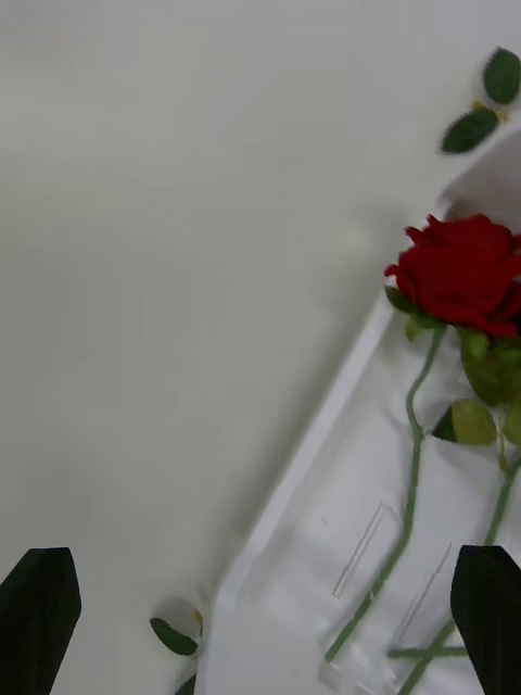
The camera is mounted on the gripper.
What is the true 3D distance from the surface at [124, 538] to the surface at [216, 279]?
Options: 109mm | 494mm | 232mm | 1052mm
232mm

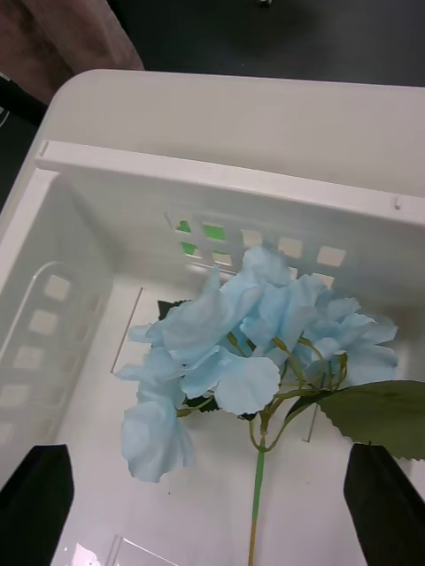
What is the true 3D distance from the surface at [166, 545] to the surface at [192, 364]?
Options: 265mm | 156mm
156mm

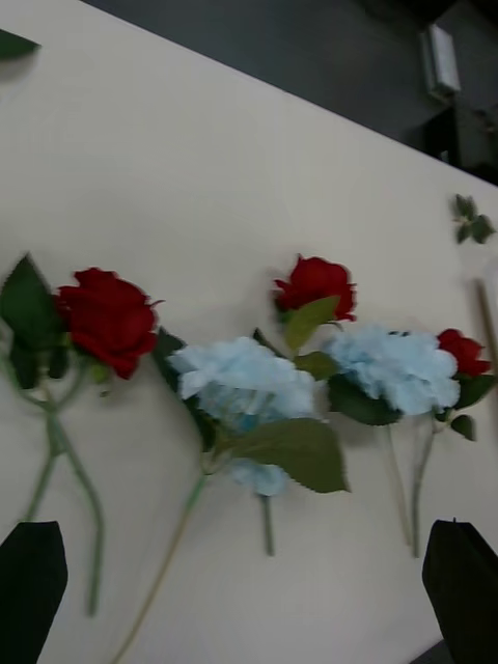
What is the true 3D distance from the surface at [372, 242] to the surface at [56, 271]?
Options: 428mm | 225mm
428mm

